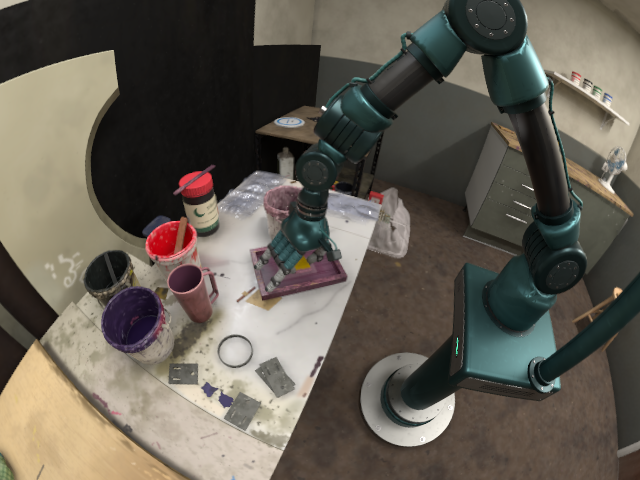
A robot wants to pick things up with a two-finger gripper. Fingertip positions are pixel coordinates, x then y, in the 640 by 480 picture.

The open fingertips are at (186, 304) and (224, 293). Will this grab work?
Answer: No

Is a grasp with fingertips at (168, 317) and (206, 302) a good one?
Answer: No

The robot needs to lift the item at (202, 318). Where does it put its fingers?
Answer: [[175, 307], [212, 286]]

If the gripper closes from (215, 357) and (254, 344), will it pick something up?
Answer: Yes

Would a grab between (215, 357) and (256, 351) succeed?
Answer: Yes

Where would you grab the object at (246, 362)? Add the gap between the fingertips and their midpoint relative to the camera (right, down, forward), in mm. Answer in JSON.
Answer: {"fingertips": [[216, 358], [254, 343]], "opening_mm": 90, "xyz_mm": [-179, 235, 513]}

